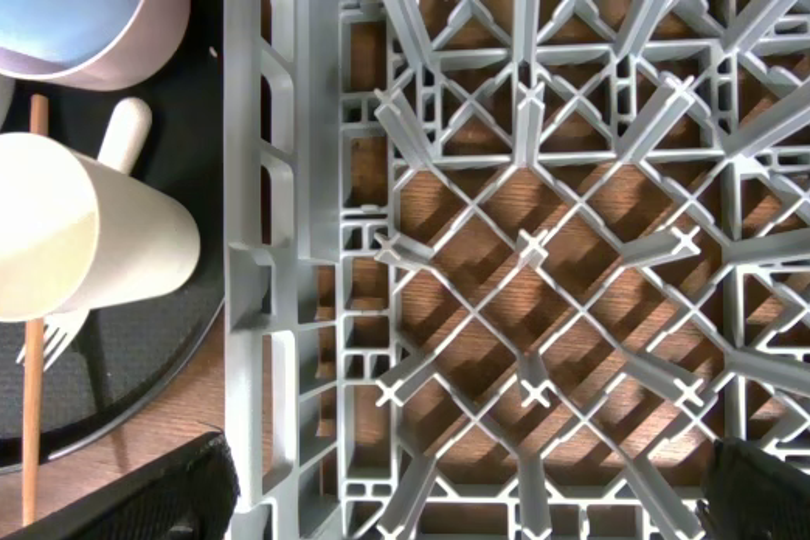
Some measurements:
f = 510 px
### Along the horizontal axis, is the white fork at (128, 129) left of the end effector? (Y/N)
Y.

### Which way along the left-right axis of the frame is the wooden chopstick at (38, 103) from the hand?
left

### Would a 17 inches forward shift leave the gripper's fingertips beyond the white fork at (128, 129)? (Y/N)
Y.

